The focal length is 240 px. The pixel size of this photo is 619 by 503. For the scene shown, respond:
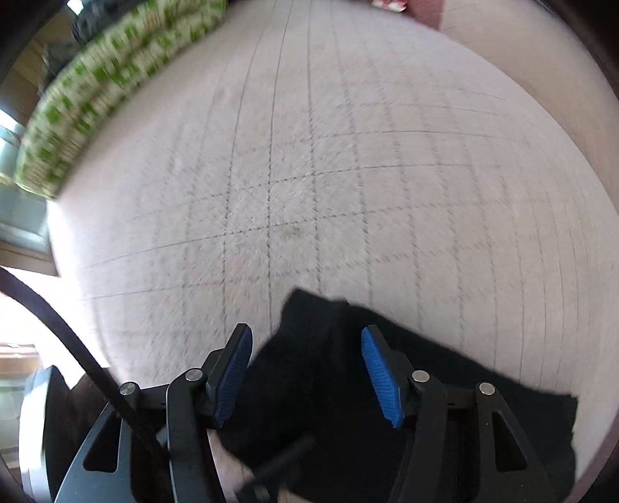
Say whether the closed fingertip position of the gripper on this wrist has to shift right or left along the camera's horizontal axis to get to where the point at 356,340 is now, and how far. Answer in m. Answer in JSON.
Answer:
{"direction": "right", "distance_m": 0.029}

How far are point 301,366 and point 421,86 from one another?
0.879ft

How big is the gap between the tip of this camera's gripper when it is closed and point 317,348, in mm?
18

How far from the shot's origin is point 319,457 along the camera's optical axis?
124 mm

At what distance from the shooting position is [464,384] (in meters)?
0.120

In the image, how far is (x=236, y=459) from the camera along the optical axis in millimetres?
127

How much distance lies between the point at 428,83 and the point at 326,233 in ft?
0.653

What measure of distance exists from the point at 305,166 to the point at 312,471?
0.221 meters

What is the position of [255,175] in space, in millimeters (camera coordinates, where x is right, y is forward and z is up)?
(-38, 166, 68)

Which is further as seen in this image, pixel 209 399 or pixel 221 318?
pixel 221 318

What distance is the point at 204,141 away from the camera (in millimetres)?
180

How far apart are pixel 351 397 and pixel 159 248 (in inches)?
7.07

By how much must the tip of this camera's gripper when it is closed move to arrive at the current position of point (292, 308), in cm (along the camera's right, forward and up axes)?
(-1.0, 1.8, 1.0)

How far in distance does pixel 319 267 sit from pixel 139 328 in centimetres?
15.5

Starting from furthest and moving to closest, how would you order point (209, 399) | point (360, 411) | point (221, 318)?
point (221, 318), point (360, 411), point (209, 399)

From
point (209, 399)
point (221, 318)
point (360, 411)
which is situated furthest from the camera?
point (221, 318)

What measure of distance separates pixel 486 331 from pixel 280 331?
0.479 feet

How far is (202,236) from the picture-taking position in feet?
0.534

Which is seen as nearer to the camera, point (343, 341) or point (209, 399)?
point (209, 399)

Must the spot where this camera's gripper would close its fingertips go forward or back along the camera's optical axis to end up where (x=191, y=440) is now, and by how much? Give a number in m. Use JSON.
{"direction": "back", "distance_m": 0.085}

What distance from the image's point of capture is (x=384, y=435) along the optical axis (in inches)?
4.83

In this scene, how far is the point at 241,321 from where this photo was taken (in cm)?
14.9

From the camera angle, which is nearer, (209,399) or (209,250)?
(209,399)

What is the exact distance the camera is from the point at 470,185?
0.477ft

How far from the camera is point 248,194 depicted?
0.539ft

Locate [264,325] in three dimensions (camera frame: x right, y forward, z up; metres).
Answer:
(-0.027, 0.148, -0.038)

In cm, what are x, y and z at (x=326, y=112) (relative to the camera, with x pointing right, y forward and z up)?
(1.7, 16.9, 12.9)
